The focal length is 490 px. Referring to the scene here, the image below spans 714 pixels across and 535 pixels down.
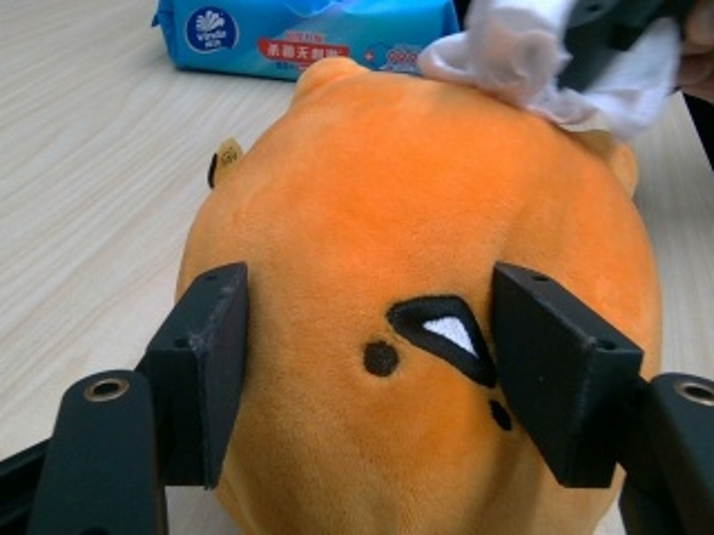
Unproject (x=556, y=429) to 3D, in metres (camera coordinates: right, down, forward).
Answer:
(0.031, 0.025, 0.076)

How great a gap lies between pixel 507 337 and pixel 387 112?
0.052m

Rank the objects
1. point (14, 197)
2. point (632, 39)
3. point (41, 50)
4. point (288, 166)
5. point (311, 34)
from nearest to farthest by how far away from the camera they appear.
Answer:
point (288, 166)
point (632, 39)
point (14, 197)
point (311, 34)
point (41, 50)

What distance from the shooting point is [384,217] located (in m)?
0.091

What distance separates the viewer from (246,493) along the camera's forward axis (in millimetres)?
86

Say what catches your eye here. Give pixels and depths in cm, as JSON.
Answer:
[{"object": "plush", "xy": [411, 224], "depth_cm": 9.1}]

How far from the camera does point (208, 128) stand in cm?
28.7

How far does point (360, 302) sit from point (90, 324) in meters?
0.140

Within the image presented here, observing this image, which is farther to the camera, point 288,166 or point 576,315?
point 288,166

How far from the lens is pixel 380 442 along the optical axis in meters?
0.082

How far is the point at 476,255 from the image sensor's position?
93 millimetres

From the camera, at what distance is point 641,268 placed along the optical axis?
10.6 cm

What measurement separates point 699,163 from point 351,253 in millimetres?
331

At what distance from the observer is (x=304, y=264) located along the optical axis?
89 mm

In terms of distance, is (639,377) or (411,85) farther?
(411,85)

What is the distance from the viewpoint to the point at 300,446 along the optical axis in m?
0.082

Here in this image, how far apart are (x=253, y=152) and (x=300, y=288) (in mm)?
48

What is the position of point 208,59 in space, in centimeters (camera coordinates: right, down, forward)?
(-10.2, -14.3, 32.6)
